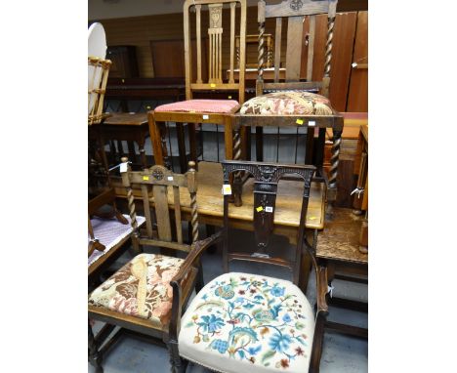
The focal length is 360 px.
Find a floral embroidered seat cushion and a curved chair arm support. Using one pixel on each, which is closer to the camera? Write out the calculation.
Floral embroidered seat cushion: at (288, 103), depth ≈ 155.2 cm
Curved chair arm support: at (182, 275), depth ≈ 126.7 cm
Comparison: 126.7 < 155.2
Closer: curved chair arm support
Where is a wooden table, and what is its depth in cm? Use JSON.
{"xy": [246, 210], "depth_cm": 175.0}
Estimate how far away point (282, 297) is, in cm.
133.7
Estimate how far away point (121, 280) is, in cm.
144.4
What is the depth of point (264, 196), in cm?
144.2
